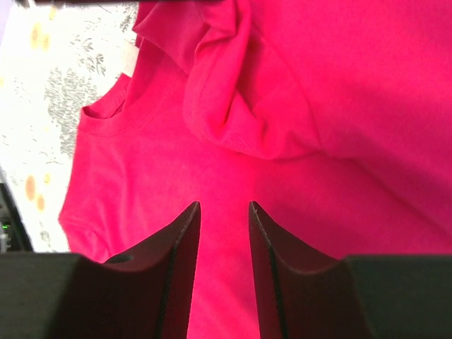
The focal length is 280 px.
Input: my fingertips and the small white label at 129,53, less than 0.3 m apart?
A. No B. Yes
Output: B
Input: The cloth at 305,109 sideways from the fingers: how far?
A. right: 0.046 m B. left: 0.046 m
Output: A
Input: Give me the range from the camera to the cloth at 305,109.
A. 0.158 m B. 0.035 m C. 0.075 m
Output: A
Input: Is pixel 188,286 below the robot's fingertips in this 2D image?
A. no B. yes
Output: B
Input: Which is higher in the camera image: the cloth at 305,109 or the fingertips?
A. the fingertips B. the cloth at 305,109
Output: B
